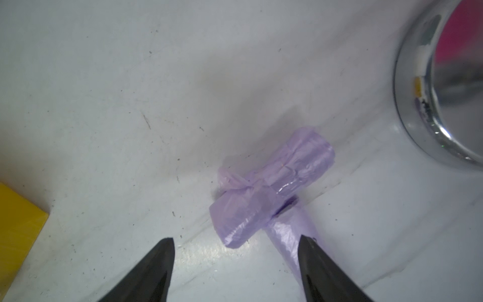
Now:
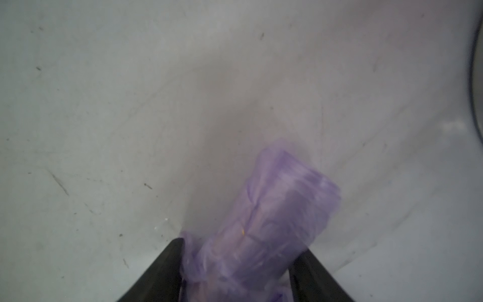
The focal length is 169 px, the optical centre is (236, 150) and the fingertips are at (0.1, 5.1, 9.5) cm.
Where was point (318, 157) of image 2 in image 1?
[307, 122]
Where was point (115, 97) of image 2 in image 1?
[191, 73]
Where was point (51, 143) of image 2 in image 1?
[147, 95]
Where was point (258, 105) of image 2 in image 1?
[274, 87]
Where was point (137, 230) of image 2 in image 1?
[189, 157]
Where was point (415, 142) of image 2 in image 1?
[363, 119]
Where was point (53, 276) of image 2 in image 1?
[127, 184]
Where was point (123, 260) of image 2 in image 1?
[176, 177]
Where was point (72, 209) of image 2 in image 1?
[151, 139]
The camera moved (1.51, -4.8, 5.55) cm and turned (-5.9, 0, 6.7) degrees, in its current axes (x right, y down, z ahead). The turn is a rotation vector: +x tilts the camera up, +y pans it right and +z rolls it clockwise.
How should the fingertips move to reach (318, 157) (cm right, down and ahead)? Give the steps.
In image 1: (307, 122)
Lens distortion: small
With the camera's turn undone = (307, 122) rotated by (5.9, 0, -6.7) degrees = (304, 95)
Parallax in y = 95 - 157 = -62 px
Pixels from centre = 95 - 150 = -55 px
Depth = (focal length * move down - pixels from centre * move ahead) / parallax = (169 * (-4.8) - (-55) * 5.55) / (-62) = (-811.2 - (-305.25)) / (-62) = -505.95 / (-62) = 8.2 cm
Right of the camera = (x - centre x) * depth / focal length = (318 - 236) * 8.2 / 169 = 4.0 cm
Down from the camera = (y - centre y) * depth / focal length = (157 - 150) * 8.2 / 169 = 0.3 cm
Offset = (right, down, depth) - fingertips = (4.0, 0.3, 8.2) - (0.1, 5.1, 9.5) = (3.9, -4.8, -1.3) cm
Is that point where the fingertips would close? no
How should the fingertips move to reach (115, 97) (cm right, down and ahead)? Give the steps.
In image 1: (191, 73)
Lens distortion: small
With the camera's turn undone = (191, 73) rotated by (5.9, 0, -6.7) degrees = (178, 57)
Parallax in x = 178 - 115 = 63 px
Pixels from centre = 178 - 236 = -58 px
Depth = (focal length * move right - pixels from centre * move ahead) / parallax = (169 * 1.51 - (-58) * 5.55) / 63 = (255.19 - (-321.9)) / 63 = 577.09 / 63 = 9.2 cm
Right of the camera: about -6.5 cm
Down from the camera: about -2.7 cm
Offset = (right, down, depth) - fingertips = (-6.5, -2.7, 9.2) - (0.1, 5.1, 9.5) = (-6.6, -7.8, -0.3) cm
Is that point where the fingertips would close? no
